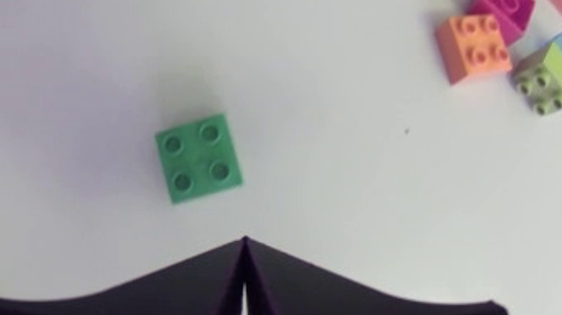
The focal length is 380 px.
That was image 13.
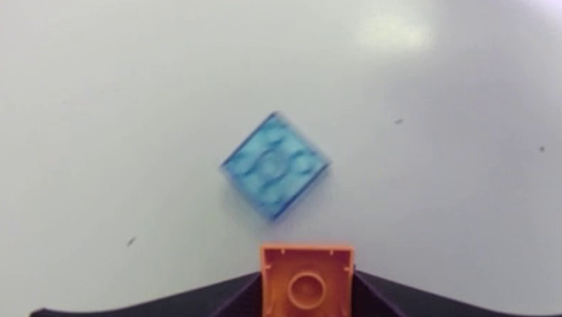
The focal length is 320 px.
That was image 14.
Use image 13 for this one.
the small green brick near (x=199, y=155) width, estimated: 3.1 cm
